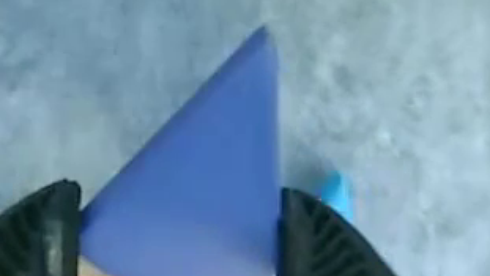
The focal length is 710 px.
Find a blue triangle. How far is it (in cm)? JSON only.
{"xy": [181, 229], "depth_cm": 11.5}
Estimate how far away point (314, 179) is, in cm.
14.9
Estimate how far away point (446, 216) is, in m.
0.15
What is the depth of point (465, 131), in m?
0.15
